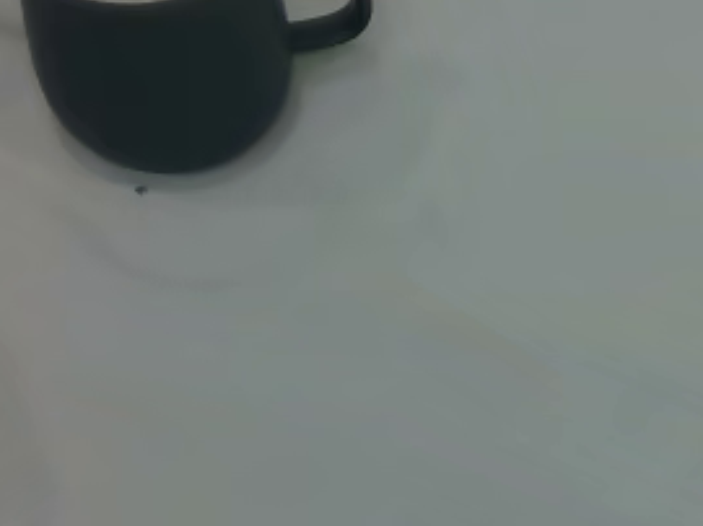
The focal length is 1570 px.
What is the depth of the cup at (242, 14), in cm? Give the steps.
Actual size ≈ 13.0 cm
Edge pixels: (24, 14), (369, 14)
Size in pixels = 369 − 24 = 345 px
Distance = focal length × actual size ÷ size in pixels = 1570 × 13.0 ÷ 345 = 59.2 cm
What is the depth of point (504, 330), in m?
0.564
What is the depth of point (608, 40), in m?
0.640
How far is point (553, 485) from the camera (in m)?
0.533
